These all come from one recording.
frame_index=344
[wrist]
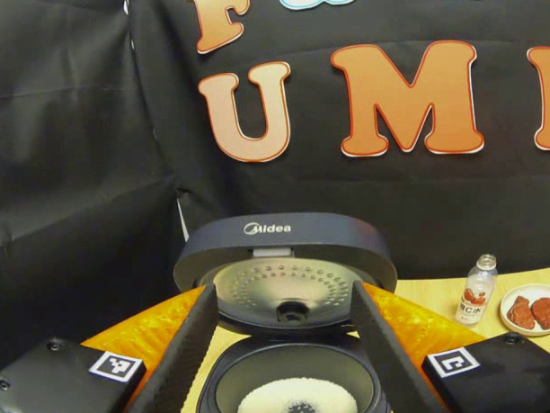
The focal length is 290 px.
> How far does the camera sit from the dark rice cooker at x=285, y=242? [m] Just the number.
0.201
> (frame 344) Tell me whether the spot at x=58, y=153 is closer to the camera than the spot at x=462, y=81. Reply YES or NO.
NO
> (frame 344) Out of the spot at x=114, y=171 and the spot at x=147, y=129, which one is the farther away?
spot at x=147, y=129
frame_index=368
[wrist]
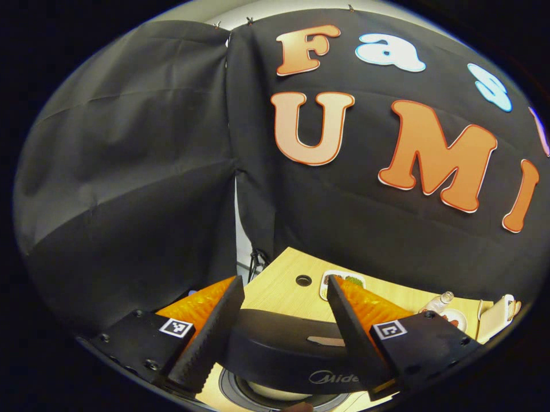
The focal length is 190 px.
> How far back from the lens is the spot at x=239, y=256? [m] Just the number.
1.314
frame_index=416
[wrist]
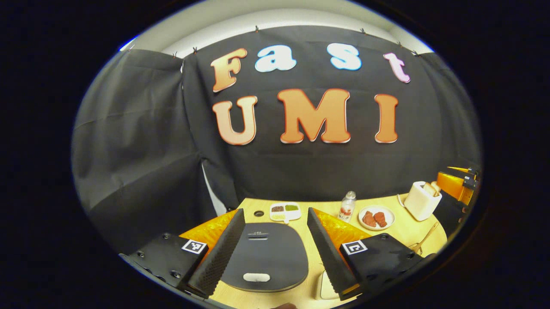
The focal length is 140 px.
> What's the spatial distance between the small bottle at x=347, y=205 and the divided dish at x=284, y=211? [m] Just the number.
0.332
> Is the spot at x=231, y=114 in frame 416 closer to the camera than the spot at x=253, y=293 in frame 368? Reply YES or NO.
NO
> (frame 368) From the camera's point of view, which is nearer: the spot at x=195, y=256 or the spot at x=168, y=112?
spot at x=168, y=112
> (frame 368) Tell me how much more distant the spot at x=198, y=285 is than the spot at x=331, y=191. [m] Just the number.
0.375
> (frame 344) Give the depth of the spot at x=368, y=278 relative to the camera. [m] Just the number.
0.237
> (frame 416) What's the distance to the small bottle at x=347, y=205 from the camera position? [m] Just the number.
0.451
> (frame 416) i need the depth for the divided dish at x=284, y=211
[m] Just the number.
0.663
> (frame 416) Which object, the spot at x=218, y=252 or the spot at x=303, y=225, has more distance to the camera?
spot at x=303, y=225
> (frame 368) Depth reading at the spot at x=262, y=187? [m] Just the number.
0.937
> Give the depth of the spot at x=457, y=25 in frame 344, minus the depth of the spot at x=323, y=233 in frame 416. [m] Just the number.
0.349
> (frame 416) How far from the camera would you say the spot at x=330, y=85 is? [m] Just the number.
0.553
